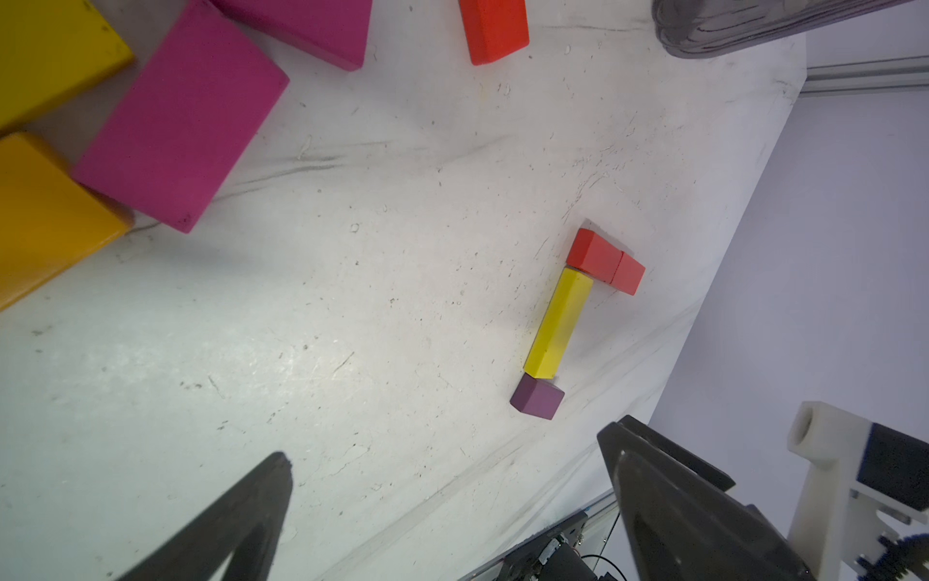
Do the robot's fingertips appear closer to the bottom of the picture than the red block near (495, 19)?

yes

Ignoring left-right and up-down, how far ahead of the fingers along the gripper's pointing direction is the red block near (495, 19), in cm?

12.1

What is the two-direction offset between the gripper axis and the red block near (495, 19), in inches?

0.7 to the right, 4.8 up

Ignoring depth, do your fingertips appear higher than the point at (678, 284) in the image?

no

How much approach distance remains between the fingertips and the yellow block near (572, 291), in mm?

172

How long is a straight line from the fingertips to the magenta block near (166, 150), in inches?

4.9

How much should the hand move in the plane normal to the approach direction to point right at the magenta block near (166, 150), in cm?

8.7 to the left, 7.8 up

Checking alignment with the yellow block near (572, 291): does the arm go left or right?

right

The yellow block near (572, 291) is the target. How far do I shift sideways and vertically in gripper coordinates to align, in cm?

9.4 to the right, 3.5 down

